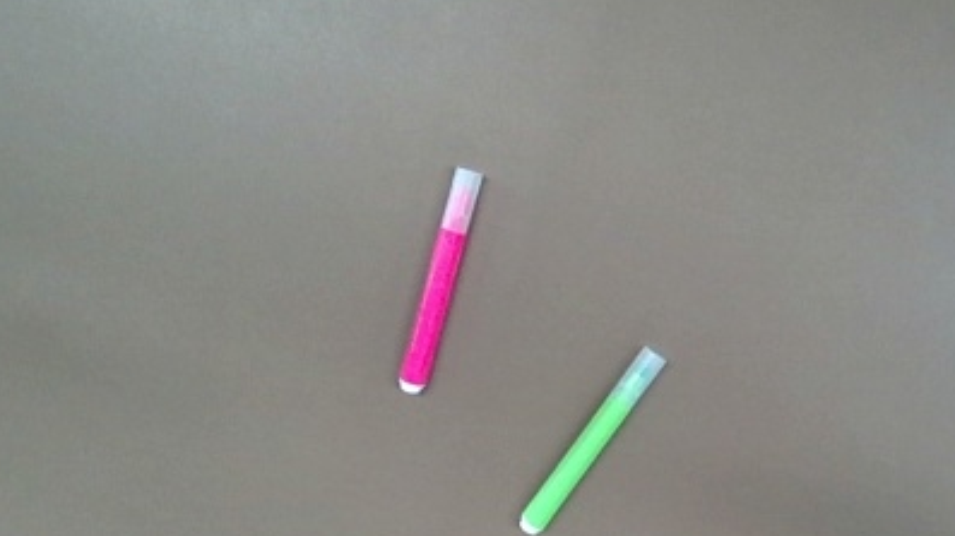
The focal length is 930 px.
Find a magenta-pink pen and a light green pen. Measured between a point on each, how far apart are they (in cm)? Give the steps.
Magenta-pink pen: at (417, 366), depth ≈ 54.5 cm
Light green pen: at (636, 378), depth ≈ 54.1 cm
Difference across the image ≈ 12.8 cm
Depth difference = 54.5 - 54.1 = 0.4 cm
Distance = √(difference across the image² + depth difference²) = √(12.8² + 0.4²) = 12.8 cm
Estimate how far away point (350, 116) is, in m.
0.53
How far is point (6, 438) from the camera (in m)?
0.57
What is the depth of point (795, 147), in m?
0.52
